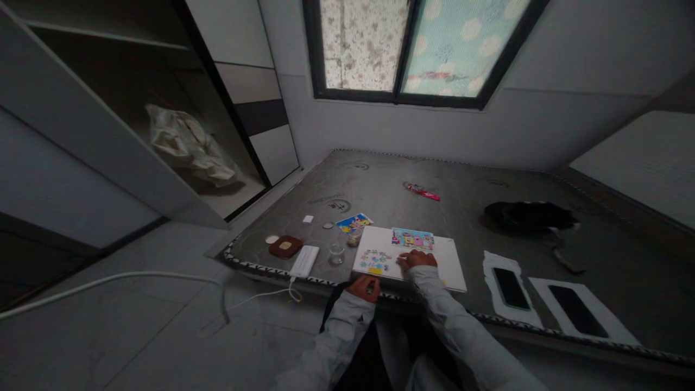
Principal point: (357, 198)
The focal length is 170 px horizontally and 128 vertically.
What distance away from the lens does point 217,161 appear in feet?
3.801

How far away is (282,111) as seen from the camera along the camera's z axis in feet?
4.628

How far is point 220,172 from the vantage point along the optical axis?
4.061 ft

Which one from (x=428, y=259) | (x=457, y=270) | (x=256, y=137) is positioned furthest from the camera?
(x=256, y=137)

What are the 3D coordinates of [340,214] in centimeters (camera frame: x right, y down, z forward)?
(-9.2, 11.4, 88.6)

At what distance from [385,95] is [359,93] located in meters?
0.217

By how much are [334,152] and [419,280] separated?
1.461m

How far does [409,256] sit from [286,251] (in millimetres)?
480

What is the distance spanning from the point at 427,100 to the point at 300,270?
169.5cm

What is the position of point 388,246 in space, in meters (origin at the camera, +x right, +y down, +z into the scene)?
(0.109, 0.228, 0.604)

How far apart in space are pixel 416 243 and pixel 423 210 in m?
0.413

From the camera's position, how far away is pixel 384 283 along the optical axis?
1.928 ft

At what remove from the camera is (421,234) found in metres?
0.656

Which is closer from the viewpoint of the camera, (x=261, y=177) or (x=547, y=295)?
(x=547, y=295)

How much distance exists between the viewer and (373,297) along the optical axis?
1.402 feet

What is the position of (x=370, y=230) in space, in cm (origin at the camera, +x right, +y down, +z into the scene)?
(4.7, 16.5, 65.8)

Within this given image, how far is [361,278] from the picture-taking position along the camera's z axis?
1.544ft

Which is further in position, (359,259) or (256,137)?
(256,137)

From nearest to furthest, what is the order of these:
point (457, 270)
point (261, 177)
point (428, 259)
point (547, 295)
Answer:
point (428, 259), point (457, 270), point (547, 295), point (261, 177)

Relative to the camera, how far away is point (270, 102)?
1.234 metres

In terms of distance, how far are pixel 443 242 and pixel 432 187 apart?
653 millimetres

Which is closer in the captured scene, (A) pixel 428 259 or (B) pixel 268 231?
(A) pixel 428 259

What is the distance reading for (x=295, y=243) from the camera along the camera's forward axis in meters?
0.712
